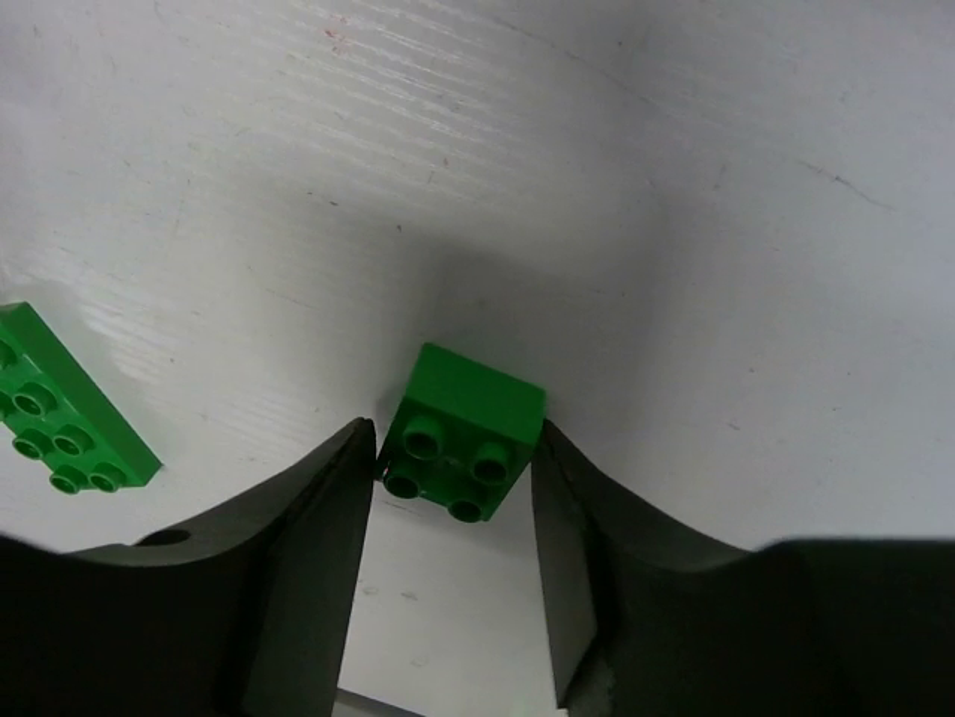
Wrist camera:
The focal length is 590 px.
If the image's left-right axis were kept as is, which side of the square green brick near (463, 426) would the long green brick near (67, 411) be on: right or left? left
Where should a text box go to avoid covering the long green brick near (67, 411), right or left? right
